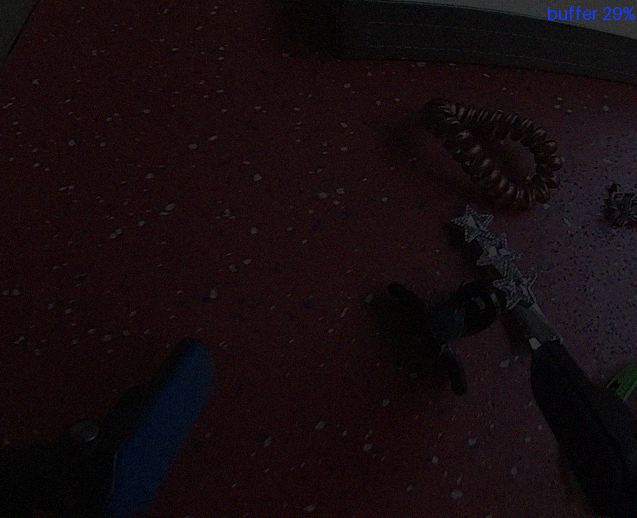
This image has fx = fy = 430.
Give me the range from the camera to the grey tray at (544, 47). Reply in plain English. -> The estimated depth of the grey tray at (544, 47) from the camera is 0.156 m.
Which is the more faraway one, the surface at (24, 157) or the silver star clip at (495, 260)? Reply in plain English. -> Out of the surface at (24, 157) and the silver star clip at (495, 260), the one further from the camera is the surface at (24, 157).
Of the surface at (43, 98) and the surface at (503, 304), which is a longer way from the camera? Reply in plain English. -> Between the surface at (43, 98) and the surface at (503, 304), the greater distance from the camera belongs to the surface at (43, 98).
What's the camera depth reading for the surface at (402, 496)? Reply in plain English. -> The scene depth at the surface at (402, 496) is 0.127 m.
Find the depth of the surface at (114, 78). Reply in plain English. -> The distance between the lens and the surface at (114, 78) is 0.183 m.
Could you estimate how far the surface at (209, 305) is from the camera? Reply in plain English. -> The depth of the surface at (209, 305) is 0.149 m.
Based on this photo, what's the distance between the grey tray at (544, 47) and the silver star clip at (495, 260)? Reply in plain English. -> The grey tray at (544, 47) and the silver star clip at (495, 260) are 0.105 m apart.
